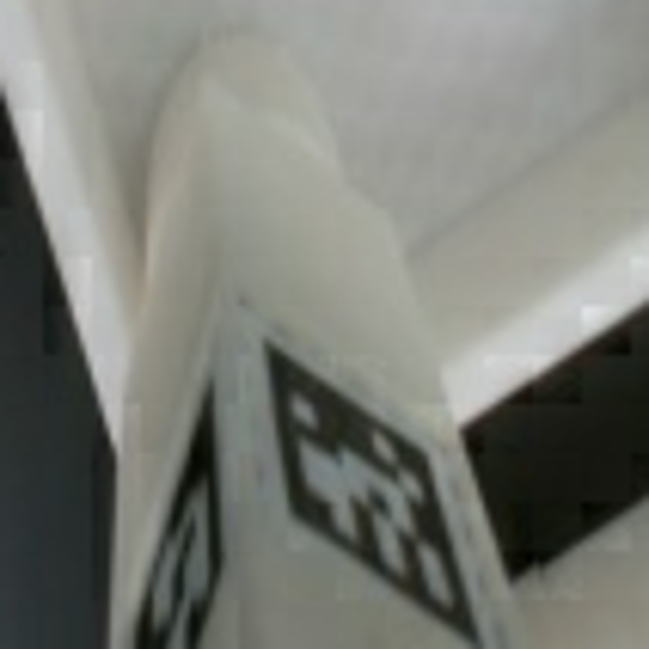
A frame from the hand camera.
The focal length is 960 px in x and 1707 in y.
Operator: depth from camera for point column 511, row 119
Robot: about 173mm
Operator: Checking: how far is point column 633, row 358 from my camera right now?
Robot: about 190mm
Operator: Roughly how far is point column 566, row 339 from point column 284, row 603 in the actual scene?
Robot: about 88mm
